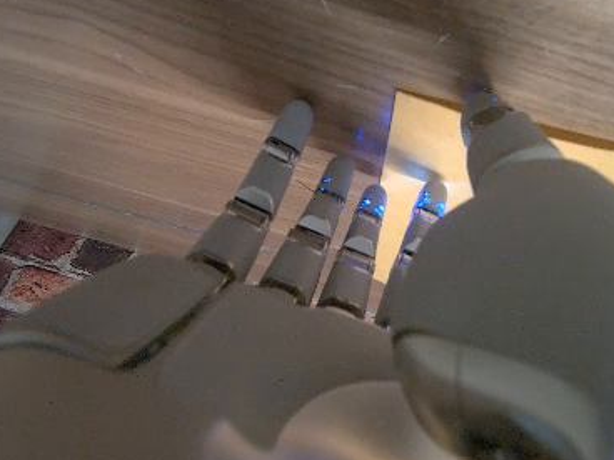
Say which is nearer to the lens: the spot at x=332, y=37 or the spot at x=437, y=135.
Answer: The spot at x=332, y=37
please estimate depth for the spot at x=457, y=4
(Unit: millimetres)
Answer: About 100 mm
Tell me whether the spot at x=82, y=245 is closer to the camera than the spot at x=277, y=335.
Answer: No
the camera and the spot at x=533, y=112 less than 60 mm apart?
Answer: No
From the camera's point of view, is the spot at x=396, y=80 more than 200 mm away?
Answer: No
Using depth, how far is the spot at x=533, y=112 from the spot at x=437, y=135 in millimetres?
Answer: About 39 mm
Distance of the spot at x=277, y=335 relative to the spot at x=396, y=80 in millimetres?
Answer: About 104 mm
